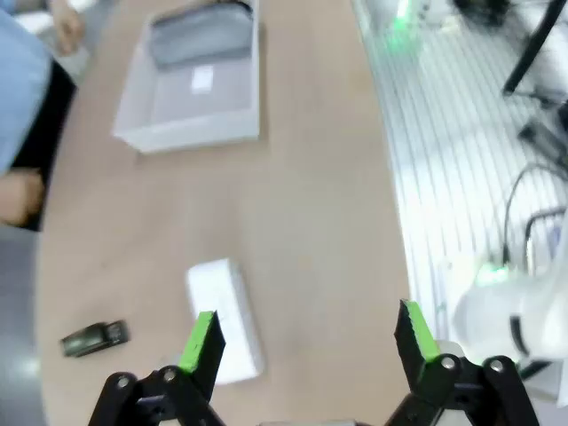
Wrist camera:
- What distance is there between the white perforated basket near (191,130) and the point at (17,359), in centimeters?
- About 157.3 cm, straight-line.
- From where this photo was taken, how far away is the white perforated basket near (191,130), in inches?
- Approximately 17.6 in.
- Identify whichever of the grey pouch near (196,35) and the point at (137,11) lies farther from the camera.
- I'd go with the point at (137,11).
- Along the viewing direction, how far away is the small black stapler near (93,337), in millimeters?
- I'd say 357 mm.
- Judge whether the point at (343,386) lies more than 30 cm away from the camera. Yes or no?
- Yes
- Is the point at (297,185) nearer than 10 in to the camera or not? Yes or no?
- No
